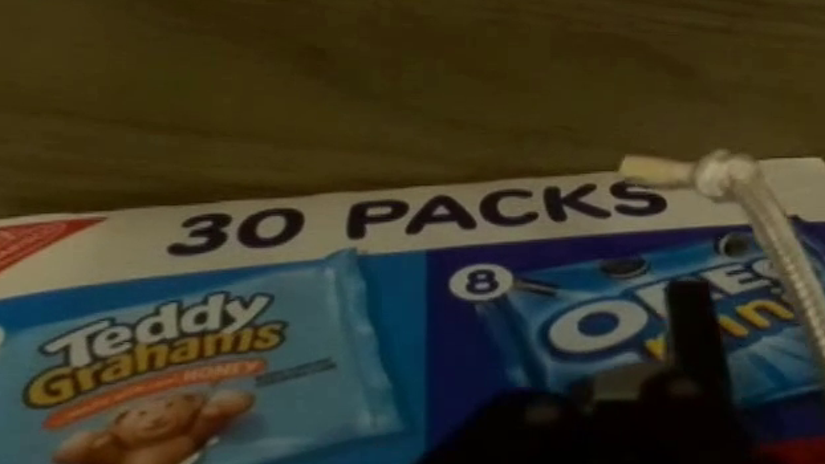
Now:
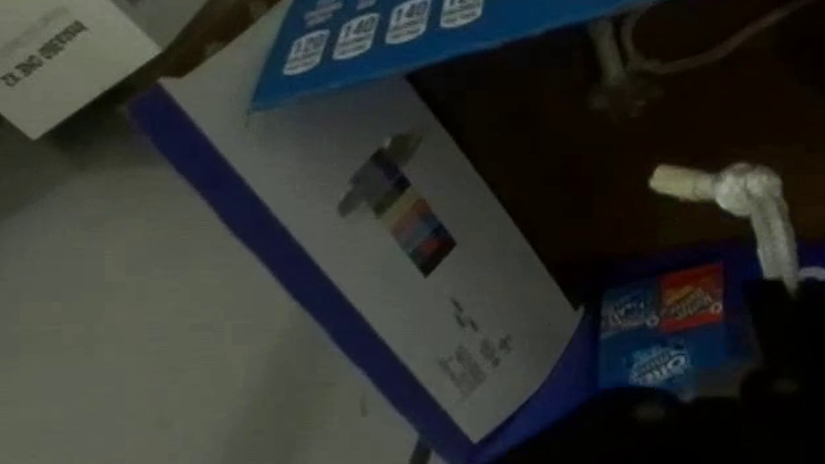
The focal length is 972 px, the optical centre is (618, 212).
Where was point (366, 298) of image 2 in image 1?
out of view
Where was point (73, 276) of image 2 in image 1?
out of view
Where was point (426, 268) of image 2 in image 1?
out of view
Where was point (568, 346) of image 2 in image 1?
out of view
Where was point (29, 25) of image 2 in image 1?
out of view
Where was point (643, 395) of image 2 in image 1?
on the gripper
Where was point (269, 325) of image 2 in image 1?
out of view
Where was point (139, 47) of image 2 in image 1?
out of view
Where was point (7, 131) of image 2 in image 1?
out of view
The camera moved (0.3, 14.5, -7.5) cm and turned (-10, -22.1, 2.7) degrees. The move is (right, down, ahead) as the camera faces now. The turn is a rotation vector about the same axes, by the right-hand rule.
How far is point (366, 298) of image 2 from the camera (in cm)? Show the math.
Same point in image 1: out of view, so can't triangulate
Depth by eye ≈ 28.4 cm
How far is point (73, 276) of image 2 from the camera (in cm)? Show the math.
Same point in image 1: out of view, so can't triangulate
Depth by eye ≈ 46.8 cm
